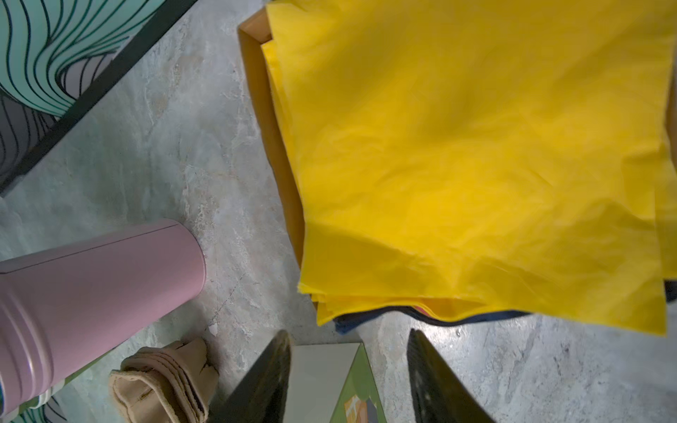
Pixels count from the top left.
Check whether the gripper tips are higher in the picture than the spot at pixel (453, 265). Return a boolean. False.
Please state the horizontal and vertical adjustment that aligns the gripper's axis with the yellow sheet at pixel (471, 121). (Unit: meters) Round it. It's 0.08 meters to the right and 0.07 meters up.
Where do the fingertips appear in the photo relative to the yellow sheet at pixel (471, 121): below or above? The fingertips appear below the yellow sheet at pixel (471, 121) in the photo.
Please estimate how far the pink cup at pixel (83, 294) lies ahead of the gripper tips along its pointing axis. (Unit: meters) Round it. It's 0.08 meters.
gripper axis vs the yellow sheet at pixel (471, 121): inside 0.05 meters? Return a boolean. False
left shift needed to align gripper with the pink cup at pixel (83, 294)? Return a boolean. True
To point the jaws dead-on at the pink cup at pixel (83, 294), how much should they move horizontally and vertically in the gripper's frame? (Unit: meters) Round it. The in-plane displacement from the gripper axis to the pink cup at pixel (83, 294) amounts to 0.21 meters to the left and 0.06 meters down.
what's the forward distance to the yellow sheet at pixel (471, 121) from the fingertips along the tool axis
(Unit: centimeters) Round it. Still 9 centimeters.
